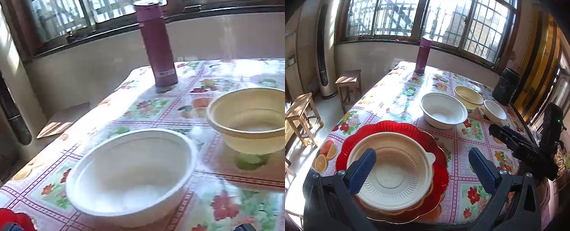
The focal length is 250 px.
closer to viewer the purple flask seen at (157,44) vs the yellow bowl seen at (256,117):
The yellow bowl.
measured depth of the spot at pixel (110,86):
70.1 inches.
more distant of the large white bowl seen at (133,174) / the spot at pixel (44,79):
The spot at pixel (44,79).
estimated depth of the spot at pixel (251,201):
9.5 inches.
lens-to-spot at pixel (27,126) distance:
73.5 inches.
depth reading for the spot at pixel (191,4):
54.1 inches.
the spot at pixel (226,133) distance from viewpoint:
11.5 inches.
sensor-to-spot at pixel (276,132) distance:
10.2 inches.
